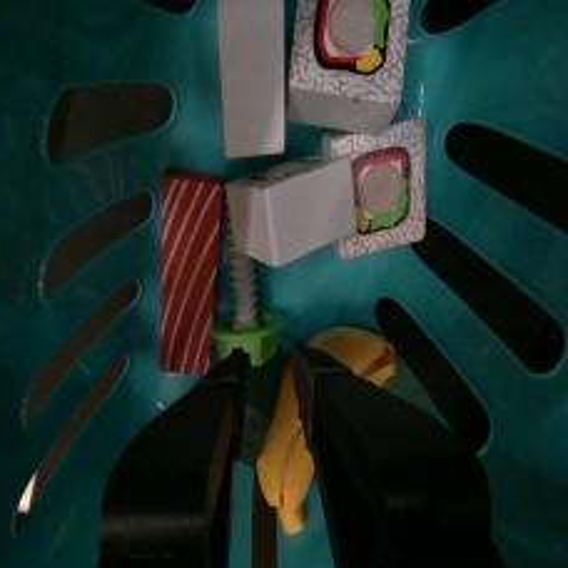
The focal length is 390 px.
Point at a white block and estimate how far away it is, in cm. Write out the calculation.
Position in the image: (250, 31)
Endpoints: (221, 79), (281, 78)
Span in the image = sqrt((281 - 221)^2 + (79 - 78)^2) = 60 px
Physical span ≈ 2.2 cm
Distance = focal length * physical span / span in the image = 390 * 2.2 / 60 = 14.3 cm
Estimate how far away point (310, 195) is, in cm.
15.4
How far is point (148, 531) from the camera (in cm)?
7.0
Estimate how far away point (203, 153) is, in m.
0.176
